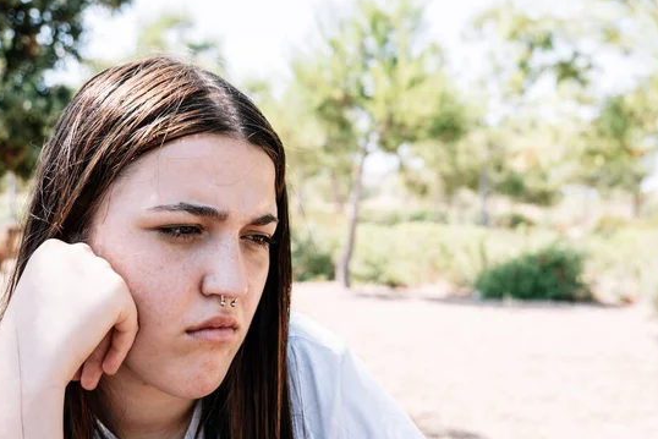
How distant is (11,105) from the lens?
7851mm

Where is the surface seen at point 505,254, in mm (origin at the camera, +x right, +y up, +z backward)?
(3938, -789, -13774)

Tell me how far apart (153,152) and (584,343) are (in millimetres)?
8551

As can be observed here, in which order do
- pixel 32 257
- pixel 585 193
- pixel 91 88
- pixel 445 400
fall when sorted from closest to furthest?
pixel 32 257 < pixel 91 88 < pixel 445 400 < pixel 585 193

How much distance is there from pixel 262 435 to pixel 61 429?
0.49 m

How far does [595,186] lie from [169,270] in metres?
46.8

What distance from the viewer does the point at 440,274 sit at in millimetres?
15018

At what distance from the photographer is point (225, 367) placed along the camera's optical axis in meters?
1.21

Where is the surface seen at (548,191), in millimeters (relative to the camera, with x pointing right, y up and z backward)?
(14574, 1872, -40990)

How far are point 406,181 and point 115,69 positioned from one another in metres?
34.5

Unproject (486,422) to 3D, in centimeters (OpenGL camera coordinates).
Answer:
(135, -175, -534)

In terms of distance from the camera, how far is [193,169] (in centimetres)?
120

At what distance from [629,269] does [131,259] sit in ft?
46.9

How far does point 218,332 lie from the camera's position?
118 centimetres

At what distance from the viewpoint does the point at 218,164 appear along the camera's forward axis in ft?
4.00

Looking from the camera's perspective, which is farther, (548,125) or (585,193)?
(585,193)

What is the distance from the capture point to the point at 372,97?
13262mm

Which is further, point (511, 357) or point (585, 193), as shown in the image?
point (585, 193)

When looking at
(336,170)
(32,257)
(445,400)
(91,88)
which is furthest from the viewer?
(336,170)

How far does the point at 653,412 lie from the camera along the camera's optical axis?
18.5 feet

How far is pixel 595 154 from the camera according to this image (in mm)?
8423

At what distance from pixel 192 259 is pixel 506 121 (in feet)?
84.6
